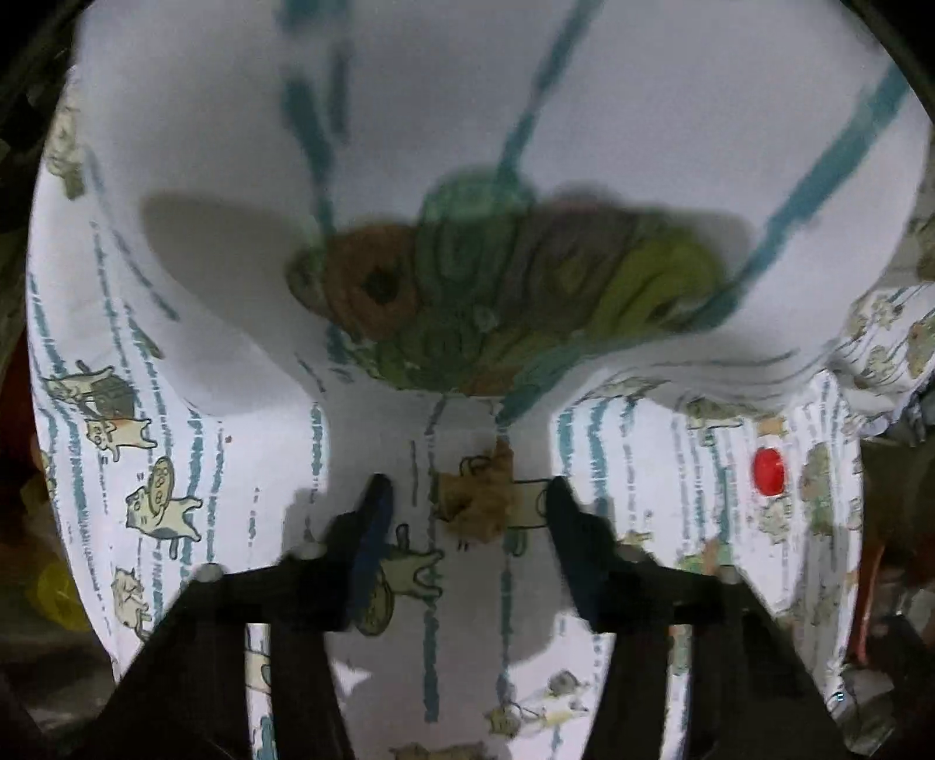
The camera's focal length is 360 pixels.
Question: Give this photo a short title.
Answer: Gripper over a cat-print cloth

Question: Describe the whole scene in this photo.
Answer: A white cloth with blue-green stripes and cartoon cats fills most of the view, with part of it bulging up close to the camera. A small crumpled brown piece lies between two dark gripper fingers, and a small red rounded object sits off to the right. The surroundings past the cloth are dark and hard to make out.

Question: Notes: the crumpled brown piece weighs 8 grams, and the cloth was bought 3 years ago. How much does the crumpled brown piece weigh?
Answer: The crumpled brown piece weighs 8 grams.

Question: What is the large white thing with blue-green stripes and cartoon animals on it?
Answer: A printed cloth

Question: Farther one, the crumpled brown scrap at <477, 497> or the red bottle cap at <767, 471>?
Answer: red bottle cap

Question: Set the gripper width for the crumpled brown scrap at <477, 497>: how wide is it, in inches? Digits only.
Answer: 1.3

